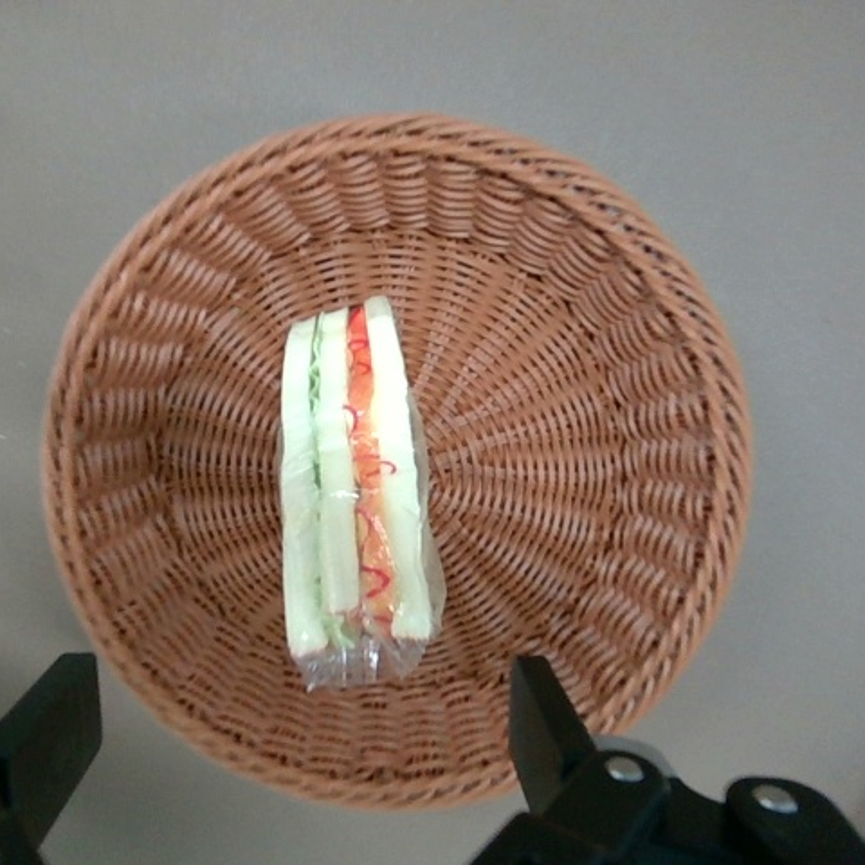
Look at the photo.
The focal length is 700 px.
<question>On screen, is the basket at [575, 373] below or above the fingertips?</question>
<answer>above</answer>
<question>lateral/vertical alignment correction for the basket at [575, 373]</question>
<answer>111mm to the right and 57mm up</answer>
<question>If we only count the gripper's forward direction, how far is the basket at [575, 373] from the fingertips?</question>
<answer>about 166mm</answer>
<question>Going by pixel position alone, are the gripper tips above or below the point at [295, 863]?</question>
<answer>above</answer>
